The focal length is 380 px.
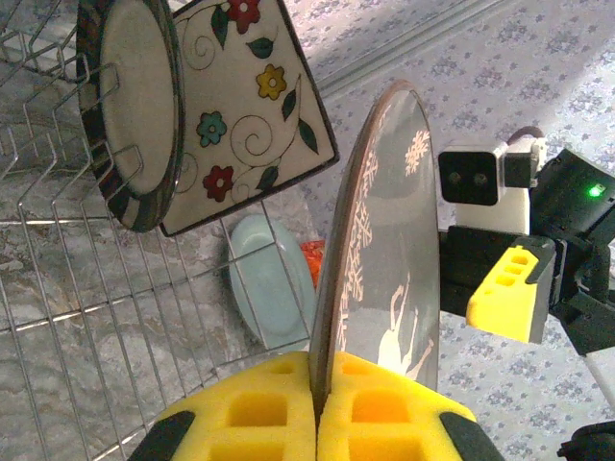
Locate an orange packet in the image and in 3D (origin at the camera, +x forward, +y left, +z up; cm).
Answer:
[312,259], at (69.5, -0.1, -5.3)

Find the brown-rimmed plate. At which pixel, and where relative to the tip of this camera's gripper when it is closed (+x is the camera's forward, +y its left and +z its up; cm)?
(135, 105), offset (23.0, 15.3, 14.4)

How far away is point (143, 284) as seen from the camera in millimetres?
401

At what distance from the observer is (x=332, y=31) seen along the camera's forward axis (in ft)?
2.082

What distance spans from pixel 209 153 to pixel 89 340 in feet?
0.684

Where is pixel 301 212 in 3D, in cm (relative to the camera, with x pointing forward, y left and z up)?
(79.2, 2.3, 3.8)

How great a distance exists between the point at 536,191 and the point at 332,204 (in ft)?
1.970

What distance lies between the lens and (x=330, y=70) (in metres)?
0.791

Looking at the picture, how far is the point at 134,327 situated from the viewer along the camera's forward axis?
374 mm

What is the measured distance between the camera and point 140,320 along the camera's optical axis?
0.376 meters

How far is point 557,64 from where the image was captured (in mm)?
682

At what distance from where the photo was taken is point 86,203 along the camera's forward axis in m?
0.375

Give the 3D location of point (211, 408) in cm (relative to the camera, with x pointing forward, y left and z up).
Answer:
(6.4, 1.7, -3.0)

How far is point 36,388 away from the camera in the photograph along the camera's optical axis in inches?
11.29

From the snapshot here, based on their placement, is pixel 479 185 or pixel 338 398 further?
pixel 479 185

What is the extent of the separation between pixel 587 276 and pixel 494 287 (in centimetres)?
16.1

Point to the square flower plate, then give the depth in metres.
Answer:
(254, 105), 0.374 metres

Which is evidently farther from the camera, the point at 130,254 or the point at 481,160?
the point at 130,254

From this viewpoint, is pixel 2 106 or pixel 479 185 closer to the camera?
pixel 479 185

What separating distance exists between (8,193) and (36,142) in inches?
2.45
